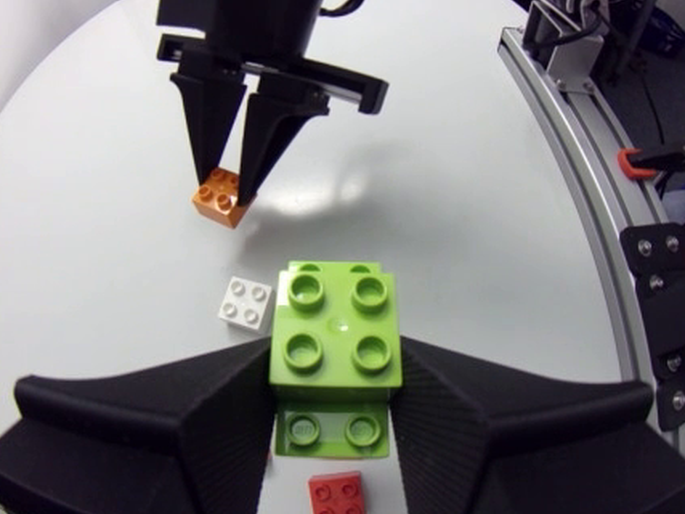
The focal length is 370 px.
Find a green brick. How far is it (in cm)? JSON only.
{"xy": [336, 352], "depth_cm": 8.6}
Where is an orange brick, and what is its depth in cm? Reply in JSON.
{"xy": [214, 199], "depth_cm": 23.1}
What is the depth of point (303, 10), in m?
0.171
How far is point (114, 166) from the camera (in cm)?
33.6
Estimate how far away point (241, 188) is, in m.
0.223
